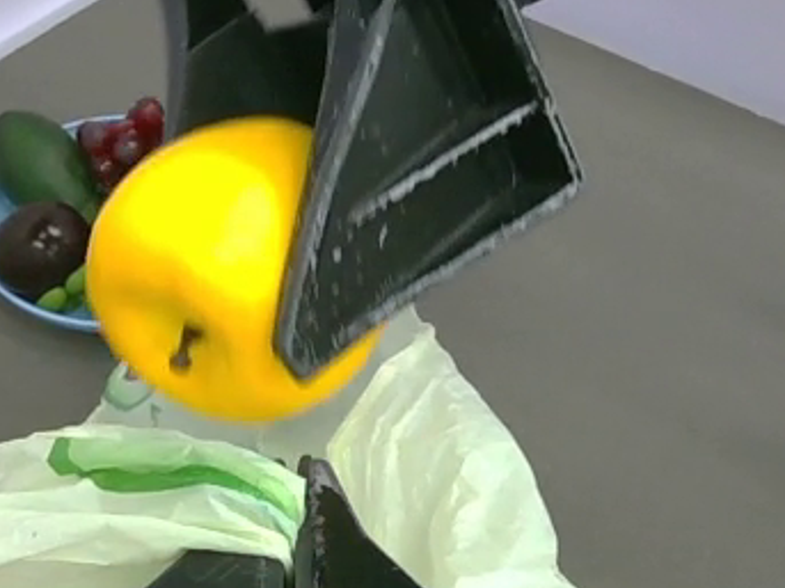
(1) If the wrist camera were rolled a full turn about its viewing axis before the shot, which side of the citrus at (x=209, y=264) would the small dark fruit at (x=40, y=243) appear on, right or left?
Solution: Left.
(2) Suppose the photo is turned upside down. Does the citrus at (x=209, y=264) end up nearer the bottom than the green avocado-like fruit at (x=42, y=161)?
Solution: No.
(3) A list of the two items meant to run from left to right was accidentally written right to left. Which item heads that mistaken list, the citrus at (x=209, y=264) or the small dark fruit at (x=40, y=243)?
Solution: The citrus.
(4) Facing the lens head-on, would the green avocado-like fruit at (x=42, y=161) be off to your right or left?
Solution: Right.
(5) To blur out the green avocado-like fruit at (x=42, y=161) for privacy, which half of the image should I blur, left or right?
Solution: Left.
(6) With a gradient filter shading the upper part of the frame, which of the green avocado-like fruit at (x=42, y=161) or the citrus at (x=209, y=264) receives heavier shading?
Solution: The green avocado-like fruit.
